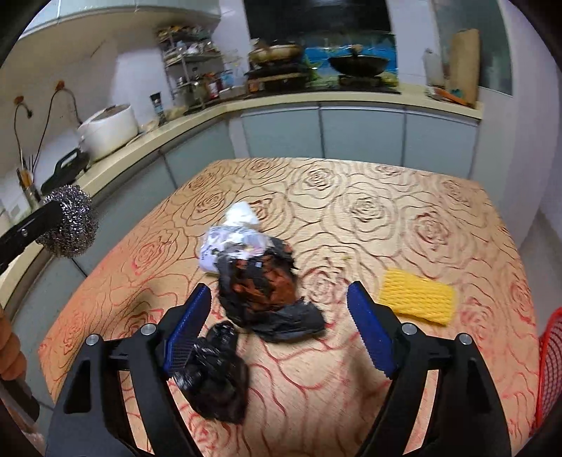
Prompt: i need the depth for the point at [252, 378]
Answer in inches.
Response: Roughly 5.8 in from the viewpoint.

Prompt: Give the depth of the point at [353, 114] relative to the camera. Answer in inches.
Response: 29.7 in.

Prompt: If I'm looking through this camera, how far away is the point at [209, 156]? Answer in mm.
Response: Looks like 850 mm.

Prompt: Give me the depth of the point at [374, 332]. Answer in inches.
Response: 3.0 in.

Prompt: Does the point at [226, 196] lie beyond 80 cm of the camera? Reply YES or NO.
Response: NO

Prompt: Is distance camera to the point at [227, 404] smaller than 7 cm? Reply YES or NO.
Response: NO

